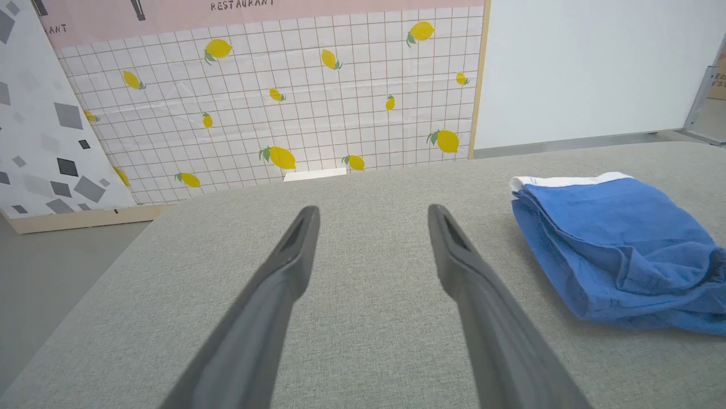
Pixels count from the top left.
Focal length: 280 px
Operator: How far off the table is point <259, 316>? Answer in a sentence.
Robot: It's 6.3 inches up.
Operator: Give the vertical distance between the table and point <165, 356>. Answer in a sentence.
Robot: Its height is 0.0 inches.
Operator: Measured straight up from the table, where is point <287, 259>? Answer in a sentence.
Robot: Its height is 6.3 inches.
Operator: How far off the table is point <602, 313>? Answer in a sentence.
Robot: Its height is 0.9 inches.
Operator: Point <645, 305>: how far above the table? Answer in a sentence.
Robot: It's 1.2 inches up.
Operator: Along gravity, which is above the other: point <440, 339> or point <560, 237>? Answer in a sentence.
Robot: Point <560, 237> is higher.
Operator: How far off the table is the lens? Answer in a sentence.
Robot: The camera is at 8.5 inches.
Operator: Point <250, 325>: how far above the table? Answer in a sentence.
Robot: It's 6.3 inches up.
